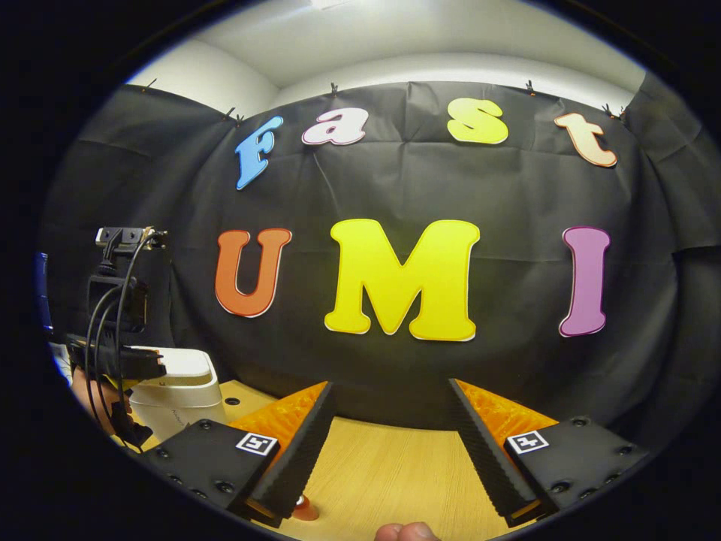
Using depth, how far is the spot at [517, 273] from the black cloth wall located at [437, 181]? 0.333m
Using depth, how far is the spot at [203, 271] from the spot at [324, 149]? 0.675m
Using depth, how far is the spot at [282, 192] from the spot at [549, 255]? 0.804m
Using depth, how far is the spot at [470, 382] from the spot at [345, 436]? 0.381m
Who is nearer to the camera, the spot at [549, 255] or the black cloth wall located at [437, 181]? the spot at [549, 255]
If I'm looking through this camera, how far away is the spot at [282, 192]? 0.736m
